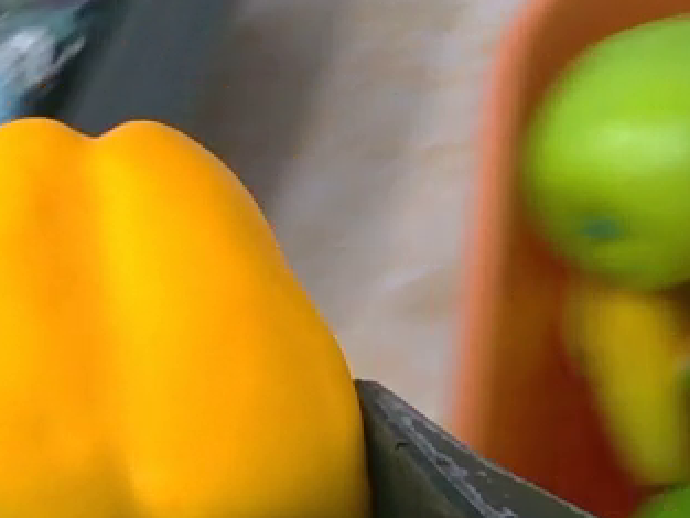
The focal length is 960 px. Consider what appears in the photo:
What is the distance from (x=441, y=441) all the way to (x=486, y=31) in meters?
0.487

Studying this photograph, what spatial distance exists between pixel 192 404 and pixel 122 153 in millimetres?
46

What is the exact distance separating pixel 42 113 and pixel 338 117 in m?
0.190

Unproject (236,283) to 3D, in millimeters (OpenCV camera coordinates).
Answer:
(-15, 3, 126)

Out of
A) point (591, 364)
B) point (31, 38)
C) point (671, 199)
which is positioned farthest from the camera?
point (31, 38)

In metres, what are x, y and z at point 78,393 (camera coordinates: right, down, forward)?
(-0.032, 0.016, 0.110)

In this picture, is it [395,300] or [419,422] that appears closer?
[419,422]

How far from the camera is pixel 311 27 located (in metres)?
0.637

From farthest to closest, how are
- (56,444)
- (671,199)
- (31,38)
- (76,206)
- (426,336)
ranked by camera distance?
(31,38), (426,336), (671,199), (76,206), (56,444)

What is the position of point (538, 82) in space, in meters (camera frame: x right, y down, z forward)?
(0.060, -0.057, 0.325)

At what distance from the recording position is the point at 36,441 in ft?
0.344

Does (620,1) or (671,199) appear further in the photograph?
(620,1)

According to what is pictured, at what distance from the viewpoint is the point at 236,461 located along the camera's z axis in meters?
0.110

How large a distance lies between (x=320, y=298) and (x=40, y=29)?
0.294 m

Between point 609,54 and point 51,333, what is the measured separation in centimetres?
23.3

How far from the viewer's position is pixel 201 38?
403 mm

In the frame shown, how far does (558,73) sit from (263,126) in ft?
0.972

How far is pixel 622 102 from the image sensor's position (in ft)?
0.961

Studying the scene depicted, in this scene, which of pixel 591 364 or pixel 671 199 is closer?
pixel 671 199

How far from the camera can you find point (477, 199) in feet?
0.971

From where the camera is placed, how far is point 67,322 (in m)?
0.115

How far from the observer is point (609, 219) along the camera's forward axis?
0.973 ft

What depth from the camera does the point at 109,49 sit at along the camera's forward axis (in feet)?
1.248
